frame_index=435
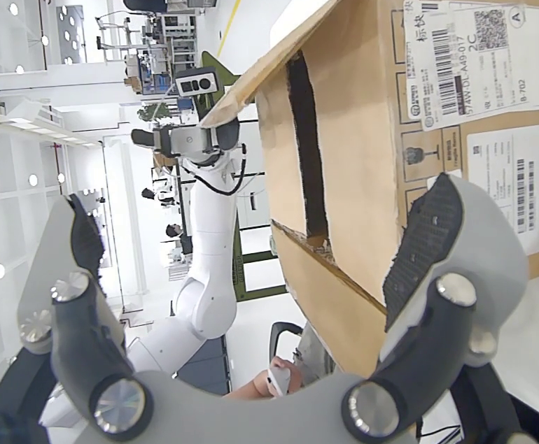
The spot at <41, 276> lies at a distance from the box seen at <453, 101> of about 0.25 m.
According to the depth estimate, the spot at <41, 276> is 0.09 m from the camera.
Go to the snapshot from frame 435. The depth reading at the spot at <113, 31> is 5.42 m.
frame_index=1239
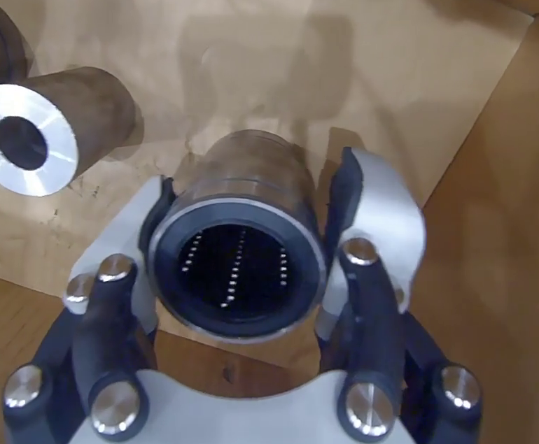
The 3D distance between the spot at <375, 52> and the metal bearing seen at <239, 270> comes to 0.10 m.
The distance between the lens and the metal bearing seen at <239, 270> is 0.10 m.
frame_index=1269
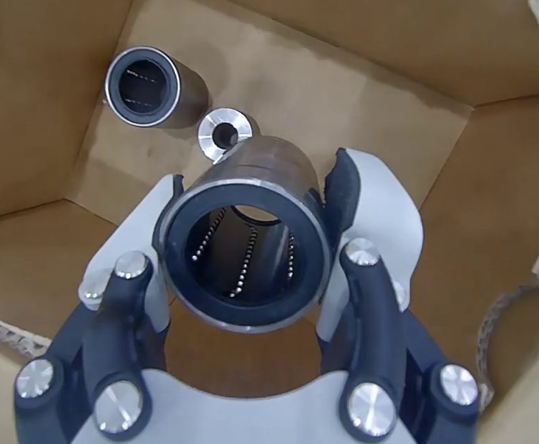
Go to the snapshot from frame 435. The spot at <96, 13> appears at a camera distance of 5.45 m.
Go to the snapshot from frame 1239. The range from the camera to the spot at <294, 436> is 0.06 m.
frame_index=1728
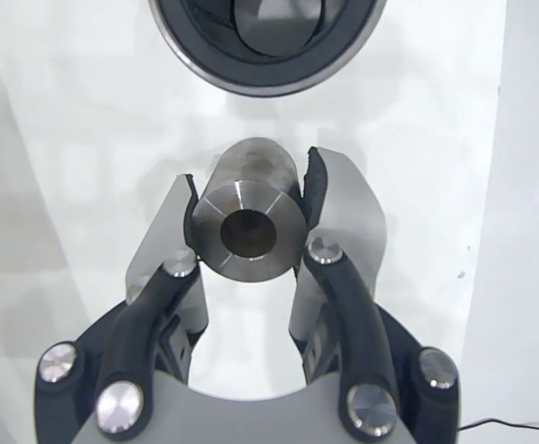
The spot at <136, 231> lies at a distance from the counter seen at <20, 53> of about 0.10 m.
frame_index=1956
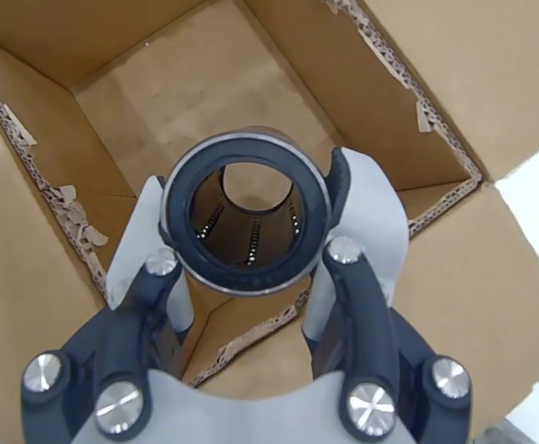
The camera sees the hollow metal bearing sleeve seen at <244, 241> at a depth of 0.11 m.
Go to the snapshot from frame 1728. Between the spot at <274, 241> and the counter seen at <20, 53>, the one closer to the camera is the spot at <274, 241>.
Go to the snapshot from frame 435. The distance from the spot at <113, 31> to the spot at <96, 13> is 0.53 m.
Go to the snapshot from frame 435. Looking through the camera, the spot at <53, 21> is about 5.49 m away.
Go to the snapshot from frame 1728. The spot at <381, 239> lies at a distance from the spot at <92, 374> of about 0.08 m.
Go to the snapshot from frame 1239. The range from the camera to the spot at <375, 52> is 0.12 m.
